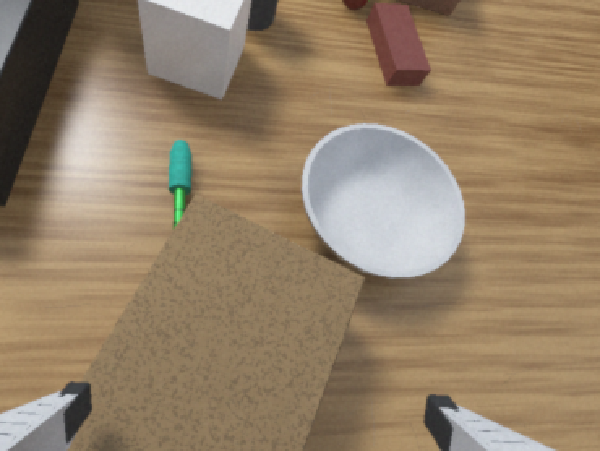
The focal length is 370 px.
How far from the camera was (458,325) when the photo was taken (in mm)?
218

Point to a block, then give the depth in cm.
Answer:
(398, 44), 28.1 cm

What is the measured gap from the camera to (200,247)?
151 millimetres

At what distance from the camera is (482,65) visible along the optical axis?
0.319 metres

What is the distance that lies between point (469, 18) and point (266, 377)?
1.108 ft

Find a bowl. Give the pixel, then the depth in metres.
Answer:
[383,201], 0.235 metres

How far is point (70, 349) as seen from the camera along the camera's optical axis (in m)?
0.156

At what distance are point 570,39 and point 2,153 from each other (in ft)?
1.434

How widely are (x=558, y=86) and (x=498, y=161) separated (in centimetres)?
10.6

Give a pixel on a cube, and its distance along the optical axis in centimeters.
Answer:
(195, 18), 19.4 centimeters

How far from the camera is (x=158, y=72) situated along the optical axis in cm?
22.9

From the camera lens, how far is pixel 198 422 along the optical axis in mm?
123

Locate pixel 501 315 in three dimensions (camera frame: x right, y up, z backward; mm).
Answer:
(115, -54, -229)

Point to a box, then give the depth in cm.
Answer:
(200, 399), 12.7 cm

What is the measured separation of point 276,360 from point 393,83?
0.220m

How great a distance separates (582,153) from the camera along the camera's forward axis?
12.10 inches

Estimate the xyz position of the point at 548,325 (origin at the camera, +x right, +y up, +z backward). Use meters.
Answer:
(0.144, -0.060, -0.235)

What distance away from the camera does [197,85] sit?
0.232m

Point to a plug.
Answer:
(179, 177)
